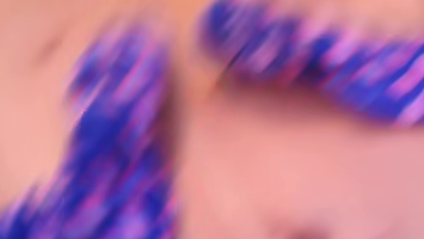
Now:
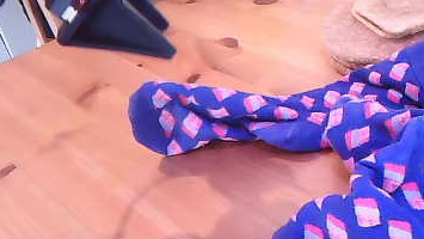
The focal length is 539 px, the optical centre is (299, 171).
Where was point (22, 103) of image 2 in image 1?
out of view
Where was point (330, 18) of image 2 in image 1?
out of view
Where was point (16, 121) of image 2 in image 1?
out of view
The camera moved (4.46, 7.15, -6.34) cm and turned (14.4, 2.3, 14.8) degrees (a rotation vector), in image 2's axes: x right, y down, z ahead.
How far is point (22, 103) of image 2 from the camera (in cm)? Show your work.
Same point in image 1: out of view, so can't triangulate
Estimated depth: about 63.0 cm
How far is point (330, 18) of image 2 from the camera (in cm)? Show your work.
Same point in image 1: out of view, so can't triangulate
Estimated depth: about 63.4 cm
